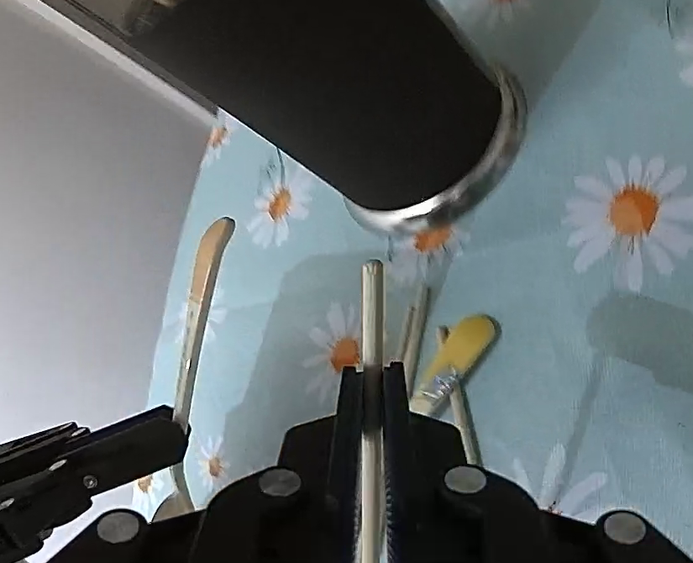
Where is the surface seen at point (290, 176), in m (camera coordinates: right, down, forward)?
(-0.040, -0.074, 0.357)

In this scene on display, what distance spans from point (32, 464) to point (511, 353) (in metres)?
0.22

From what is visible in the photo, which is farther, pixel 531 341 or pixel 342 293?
pixel 342 293

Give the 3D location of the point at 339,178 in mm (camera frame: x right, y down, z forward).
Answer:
(-3, -50, 248)

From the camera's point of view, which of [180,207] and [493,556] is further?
[180,207]

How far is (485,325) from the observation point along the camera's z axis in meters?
0.21

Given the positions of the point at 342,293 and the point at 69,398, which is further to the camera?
the point at 69,398

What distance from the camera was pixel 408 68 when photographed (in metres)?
0.19

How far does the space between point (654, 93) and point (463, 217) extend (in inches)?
4.40

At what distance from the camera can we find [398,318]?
0.818 ft

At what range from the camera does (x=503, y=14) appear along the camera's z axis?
275 millimetres

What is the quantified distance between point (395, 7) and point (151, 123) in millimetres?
1666

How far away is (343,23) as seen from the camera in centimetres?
16.9

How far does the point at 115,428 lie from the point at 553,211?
0.670 ft

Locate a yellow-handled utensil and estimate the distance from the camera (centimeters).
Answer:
(461,349), 21.1 centimeters

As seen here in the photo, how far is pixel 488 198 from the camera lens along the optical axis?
0.24 metres

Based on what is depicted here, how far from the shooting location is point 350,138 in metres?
0.21

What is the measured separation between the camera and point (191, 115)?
1759 mm

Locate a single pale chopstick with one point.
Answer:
[370, 319]
